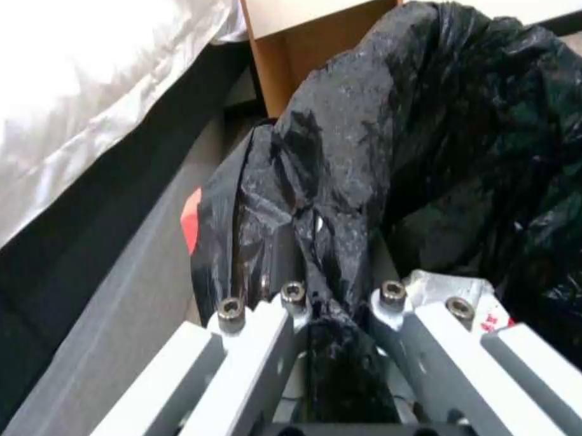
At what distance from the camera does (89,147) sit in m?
0.403

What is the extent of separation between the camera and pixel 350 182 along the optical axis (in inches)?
4.20

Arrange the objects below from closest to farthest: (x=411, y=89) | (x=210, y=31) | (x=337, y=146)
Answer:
1. (x=337, y=146)
2. (x=411, y=89)
3. (x=210, y=31)

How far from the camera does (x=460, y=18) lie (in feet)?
0.497

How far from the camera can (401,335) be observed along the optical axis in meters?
0.089

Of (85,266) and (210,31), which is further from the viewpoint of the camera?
(210,31)

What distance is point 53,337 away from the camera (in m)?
0.377

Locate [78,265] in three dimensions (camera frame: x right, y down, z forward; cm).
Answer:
(-28.5, 4.8, 41.4)

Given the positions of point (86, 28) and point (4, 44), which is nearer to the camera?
point (4, 44)

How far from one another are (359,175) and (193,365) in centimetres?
6.9

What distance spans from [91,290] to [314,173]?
1.425 feet

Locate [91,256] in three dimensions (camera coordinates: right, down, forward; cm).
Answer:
(-28.0, 4.1, 43.4)

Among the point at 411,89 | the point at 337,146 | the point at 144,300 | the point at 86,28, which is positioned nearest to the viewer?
the point at 337,146

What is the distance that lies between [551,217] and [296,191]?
167mm

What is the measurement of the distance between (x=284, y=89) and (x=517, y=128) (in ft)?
3.011

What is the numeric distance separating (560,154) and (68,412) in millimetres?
489

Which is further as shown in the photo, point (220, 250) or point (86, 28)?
point (86, 28)

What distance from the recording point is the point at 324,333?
3.64 inches

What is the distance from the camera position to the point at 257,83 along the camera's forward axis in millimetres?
1198

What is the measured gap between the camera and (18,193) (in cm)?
31.2

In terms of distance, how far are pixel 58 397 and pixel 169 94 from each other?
0.432 meters

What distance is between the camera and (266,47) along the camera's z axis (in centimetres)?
90.8

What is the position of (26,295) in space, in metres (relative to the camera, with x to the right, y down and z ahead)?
(-0.300, 0.066, 0.349)
